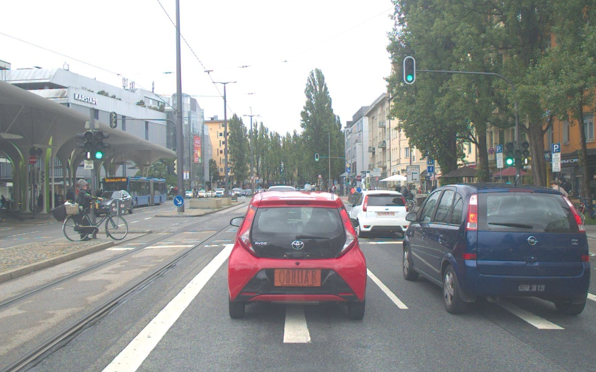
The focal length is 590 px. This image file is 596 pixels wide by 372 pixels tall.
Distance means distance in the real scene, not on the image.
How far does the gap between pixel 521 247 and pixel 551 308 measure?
4.08 ft

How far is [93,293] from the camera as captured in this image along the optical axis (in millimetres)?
8224

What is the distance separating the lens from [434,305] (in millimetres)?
7756

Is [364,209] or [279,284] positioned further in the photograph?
[364,209]

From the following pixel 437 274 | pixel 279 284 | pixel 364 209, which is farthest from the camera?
pixel 364 209

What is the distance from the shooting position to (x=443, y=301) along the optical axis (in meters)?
8.22

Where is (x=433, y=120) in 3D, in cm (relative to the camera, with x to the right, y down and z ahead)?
(891, -413, 3885)

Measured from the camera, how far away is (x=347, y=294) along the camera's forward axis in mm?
6505

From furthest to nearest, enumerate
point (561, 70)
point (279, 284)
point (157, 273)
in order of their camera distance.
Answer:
point (561, 70) → point (157, 273) → point (279, 284)

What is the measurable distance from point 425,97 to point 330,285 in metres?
34.4

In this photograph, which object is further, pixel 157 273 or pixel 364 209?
pixel 364 209

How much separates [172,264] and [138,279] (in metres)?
2.00

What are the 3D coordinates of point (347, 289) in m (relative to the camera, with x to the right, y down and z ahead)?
(0.54, 1.07, 6.36)

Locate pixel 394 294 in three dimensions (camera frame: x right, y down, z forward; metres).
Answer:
(1.39, 1.49, 8.52)

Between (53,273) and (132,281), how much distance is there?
2.03 m

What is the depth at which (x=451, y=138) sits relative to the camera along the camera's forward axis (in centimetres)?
4717

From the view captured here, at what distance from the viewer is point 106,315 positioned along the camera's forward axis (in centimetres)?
709

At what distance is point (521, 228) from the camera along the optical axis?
6645 mm

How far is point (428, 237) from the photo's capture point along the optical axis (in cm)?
891

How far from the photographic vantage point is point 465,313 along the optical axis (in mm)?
7134

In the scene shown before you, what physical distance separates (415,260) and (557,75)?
1416 cm

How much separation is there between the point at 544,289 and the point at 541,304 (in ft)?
0.98

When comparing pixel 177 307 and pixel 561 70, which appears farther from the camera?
pixel 561 70
